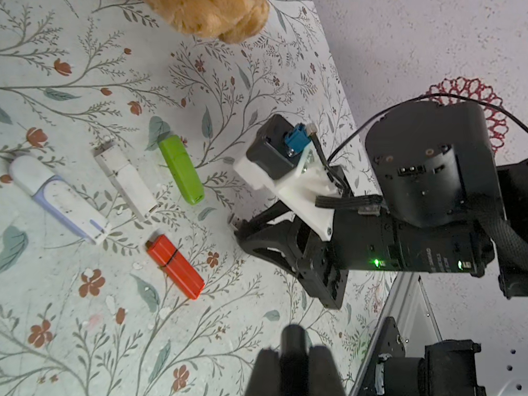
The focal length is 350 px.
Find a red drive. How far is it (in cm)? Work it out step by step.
Position in the image: (165, 253)
Edge pixels: (154, 241), (200, 293)
Apparent span = sqrt((200 - 154)^2 + (293 - 241)^2) = 69 px
Physical span: about 5.6 cm
Depth = focal length * physical span / apparent span = 350 * 5.6 / 69 = 28.4 cm
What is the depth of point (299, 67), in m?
0.559
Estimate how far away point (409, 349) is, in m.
0.626
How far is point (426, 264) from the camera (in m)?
0.254
